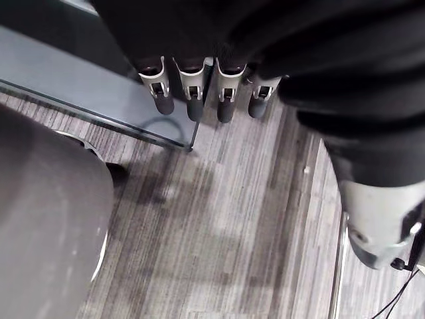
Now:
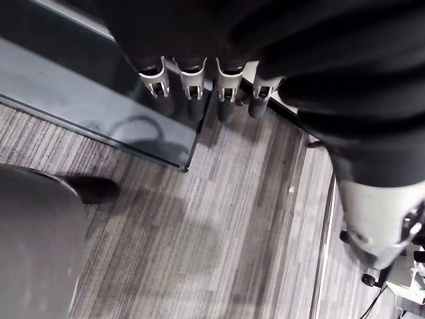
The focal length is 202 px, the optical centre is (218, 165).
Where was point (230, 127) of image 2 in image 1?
[238, 107]
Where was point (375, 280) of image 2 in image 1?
[405, 264]
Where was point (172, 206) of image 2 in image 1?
[182, 189]
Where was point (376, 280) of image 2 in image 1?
[405, 263]
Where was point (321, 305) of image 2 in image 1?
[344, 290]
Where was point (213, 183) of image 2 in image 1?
[222, 165]
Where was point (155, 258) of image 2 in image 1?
[168, 241]
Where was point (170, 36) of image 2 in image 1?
on the gripper
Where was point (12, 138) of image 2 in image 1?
hidden
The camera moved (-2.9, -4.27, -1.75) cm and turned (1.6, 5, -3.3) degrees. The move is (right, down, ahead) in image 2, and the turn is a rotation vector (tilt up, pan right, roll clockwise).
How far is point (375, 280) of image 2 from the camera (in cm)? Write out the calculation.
Match in image 1: (405, 264)
Lens distortion: small
Corrected for the turn = (405, 264) rotated by (-1.6, -5, 3.3) degrees = (371, 273)
Shift in y = 273 - 280 = -7 px, too small to triangulate
Depth ≈ 101.5 cm
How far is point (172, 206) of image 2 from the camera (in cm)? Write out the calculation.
Match in image 1: (182, 189)
Lens distortion: small
Corrected for the turn = (182, 189) rotated by (-1.6, -5, 3.3) degrees = (162, 193)
Shift in y = 193 - 206 = -13 px
Pixels from centre = 193 - 165 = 28 px
Depth = (focal length × move down - pixels from centre × move ahead) / shift = (202 × (-4.27) - 28 × (-1.75)) / (-13) = (-862.54 - (-49)) / (-13) = -813.54 / (-13) = 62.6 cm
